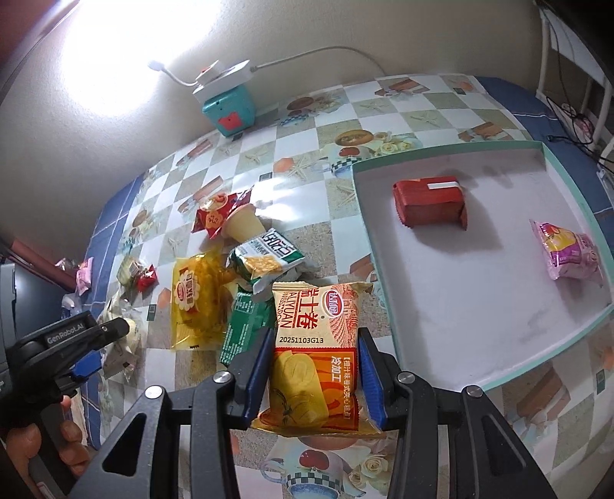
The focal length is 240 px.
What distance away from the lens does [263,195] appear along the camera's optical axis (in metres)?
0.287

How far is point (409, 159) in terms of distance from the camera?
219 mm

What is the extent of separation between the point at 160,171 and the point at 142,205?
0.101 m

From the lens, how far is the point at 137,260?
0.334 meters

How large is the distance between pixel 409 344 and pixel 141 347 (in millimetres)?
333

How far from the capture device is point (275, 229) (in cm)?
25.9

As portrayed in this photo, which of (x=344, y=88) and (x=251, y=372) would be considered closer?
(x=251, y=372)

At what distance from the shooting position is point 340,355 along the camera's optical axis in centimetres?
9.9

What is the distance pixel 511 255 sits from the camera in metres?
0.166

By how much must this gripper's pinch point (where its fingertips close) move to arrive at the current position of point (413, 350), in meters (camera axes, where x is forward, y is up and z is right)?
(0.040, -0.027, 0.080)

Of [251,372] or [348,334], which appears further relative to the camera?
[348,334]

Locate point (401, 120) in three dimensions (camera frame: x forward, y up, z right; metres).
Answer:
(0.276, 0.219, 0.131)

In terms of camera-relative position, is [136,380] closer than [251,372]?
No

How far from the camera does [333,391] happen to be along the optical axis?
92 mm

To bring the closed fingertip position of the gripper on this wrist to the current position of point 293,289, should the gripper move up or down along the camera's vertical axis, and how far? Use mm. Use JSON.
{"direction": "up", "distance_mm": 26}

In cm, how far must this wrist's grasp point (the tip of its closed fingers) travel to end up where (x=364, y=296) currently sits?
8.7

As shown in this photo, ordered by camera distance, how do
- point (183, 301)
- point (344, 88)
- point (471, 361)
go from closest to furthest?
point (471, 361) < point (183, 301) < point (344, 88)

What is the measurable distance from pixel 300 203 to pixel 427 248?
14.7 centimetres

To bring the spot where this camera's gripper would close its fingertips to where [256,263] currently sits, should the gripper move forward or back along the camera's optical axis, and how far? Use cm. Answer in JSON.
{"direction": "forward", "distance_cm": 6.1}

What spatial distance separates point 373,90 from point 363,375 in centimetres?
44.5

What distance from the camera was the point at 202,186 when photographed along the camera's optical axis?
1.124ft

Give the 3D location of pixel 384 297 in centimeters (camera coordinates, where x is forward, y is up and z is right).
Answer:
(18.2, -2.2, 5.9)

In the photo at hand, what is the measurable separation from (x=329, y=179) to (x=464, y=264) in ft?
0.580

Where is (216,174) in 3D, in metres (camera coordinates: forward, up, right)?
(0.343, 0.157, -0.156)

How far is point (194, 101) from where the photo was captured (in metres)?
0.357

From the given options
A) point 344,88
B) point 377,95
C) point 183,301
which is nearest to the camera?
point 183,301

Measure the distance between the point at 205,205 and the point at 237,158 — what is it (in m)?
0.154
